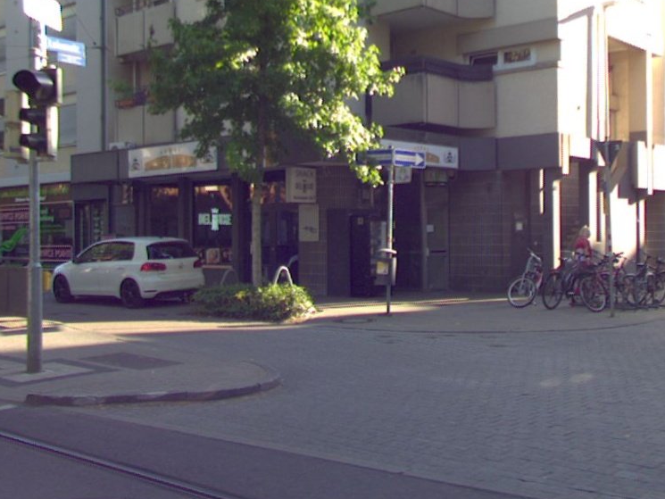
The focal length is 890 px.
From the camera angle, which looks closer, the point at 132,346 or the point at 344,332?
the point at 132,346

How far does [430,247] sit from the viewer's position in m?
23.3

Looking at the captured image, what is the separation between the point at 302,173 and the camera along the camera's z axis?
68.6 feet

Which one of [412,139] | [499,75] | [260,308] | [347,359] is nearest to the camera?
[347,359]

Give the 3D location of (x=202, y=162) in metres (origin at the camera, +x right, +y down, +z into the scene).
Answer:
(-3.10, -2.01, 21.29)

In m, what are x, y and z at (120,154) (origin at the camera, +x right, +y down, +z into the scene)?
(-5.60, -2.44, 23.61)

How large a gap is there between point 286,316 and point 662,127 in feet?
50.8

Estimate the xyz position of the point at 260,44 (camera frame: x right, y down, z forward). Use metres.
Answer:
(-1.42, -3.93, 17.45)

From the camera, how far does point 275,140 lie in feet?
61.7

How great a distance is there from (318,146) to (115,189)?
12.9 metres

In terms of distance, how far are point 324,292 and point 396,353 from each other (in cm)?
1009

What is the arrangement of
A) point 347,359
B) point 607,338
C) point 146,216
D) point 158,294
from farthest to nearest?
point 146,216, point 158,294, point 607,338, point 347,359

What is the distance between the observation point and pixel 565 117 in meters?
21.1

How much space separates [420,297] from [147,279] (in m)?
6.45

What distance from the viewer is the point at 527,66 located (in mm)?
21484

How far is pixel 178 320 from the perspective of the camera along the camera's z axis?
53.5 feet

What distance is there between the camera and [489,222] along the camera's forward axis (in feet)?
72.5

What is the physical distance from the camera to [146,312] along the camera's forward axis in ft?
60.2

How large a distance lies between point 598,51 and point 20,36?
768 inches

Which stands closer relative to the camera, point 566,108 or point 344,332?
point 344,332

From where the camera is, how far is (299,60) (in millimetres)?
16591

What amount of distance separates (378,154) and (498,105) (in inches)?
253
